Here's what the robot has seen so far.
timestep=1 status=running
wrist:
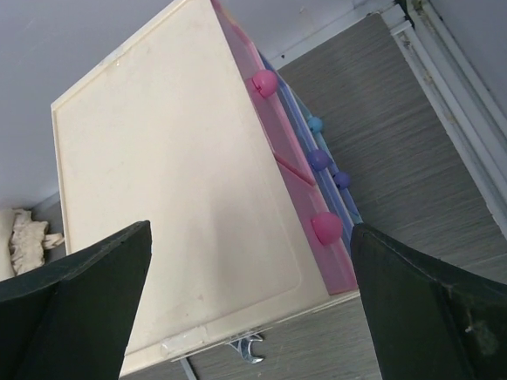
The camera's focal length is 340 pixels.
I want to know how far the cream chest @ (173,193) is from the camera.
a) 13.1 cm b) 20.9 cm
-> b
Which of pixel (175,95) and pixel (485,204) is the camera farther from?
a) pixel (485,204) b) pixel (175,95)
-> a
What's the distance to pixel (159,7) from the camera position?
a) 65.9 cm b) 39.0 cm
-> b
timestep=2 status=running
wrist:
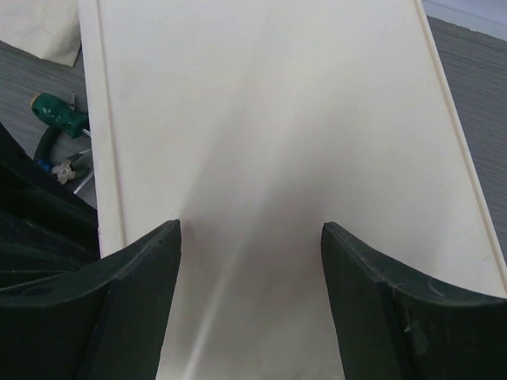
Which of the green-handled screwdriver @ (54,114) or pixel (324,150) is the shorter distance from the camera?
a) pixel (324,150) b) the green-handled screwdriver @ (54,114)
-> a
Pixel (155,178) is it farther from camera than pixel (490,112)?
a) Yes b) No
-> b
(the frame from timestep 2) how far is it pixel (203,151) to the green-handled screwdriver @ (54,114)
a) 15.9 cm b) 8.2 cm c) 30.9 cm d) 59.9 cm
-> c
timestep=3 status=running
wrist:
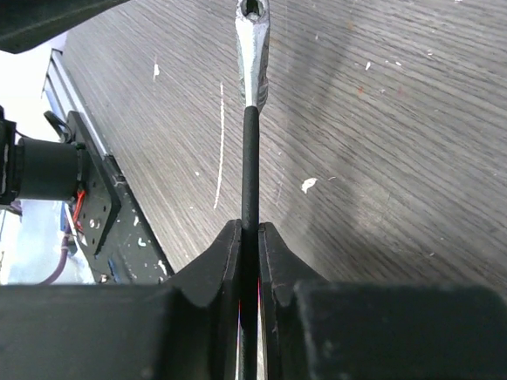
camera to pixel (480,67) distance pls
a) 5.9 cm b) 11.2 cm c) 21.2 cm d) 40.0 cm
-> b
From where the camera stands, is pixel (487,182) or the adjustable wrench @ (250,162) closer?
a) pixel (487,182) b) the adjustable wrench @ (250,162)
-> a
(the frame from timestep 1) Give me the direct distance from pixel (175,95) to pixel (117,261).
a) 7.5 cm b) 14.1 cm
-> b
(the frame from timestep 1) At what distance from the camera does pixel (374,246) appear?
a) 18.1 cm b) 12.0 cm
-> b
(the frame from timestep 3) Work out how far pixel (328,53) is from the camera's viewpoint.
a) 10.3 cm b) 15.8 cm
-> b
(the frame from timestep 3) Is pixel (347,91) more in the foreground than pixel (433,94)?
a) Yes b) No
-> b
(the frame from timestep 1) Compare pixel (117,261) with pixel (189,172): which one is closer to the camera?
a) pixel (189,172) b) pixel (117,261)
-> b
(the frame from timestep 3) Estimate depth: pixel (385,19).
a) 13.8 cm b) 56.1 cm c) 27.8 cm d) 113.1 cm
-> a
